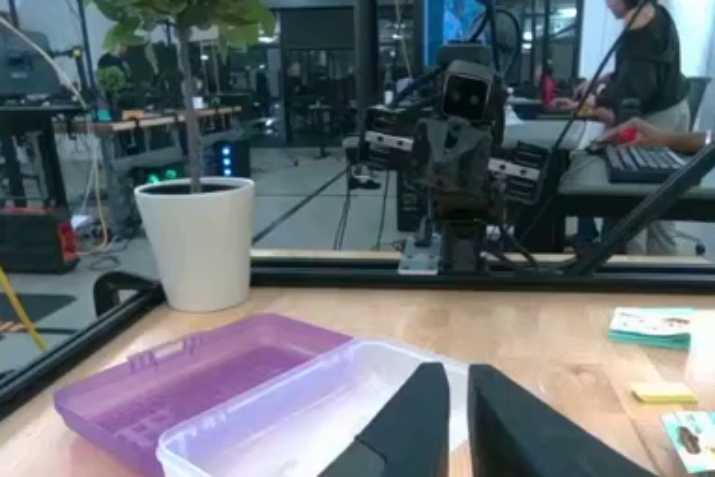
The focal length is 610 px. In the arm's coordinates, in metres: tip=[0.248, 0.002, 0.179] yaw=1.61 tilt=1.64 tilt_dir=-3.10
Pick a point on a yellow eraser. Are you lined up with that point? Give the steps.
Yellow eraser: pixel (654, 393)
Where the gripper would land, going straight down: below the picture
Error right in the picture ≈ 0.192 m
Error up in the picture ≈ 0.358 m
Picture right, in the arm's axes = (cos(yaw), sin(yaw)) = (cos(1.61), sin(1.61)) = (-0.039, 0.999)
Picture up, in the arm's axes = (-sin(yaw), cos(yaw)) = (-0.999, -0.039)
Move = error right · picture right + error up · picture up = 0.192 · (-0.039, 0.999) + 0.358 · (-0.999, -0.039) = (-0.365, 0.178) m
Target = tip + move = (0.248, 0.002) + (-0.365, 0.178) = (-0.117, 0.180) m
Length of the move = √((-0.365)² + 0.178²) = 0.406 m
Lined up (within 0.02 m)? 0.406 ≥ 0.02, so no
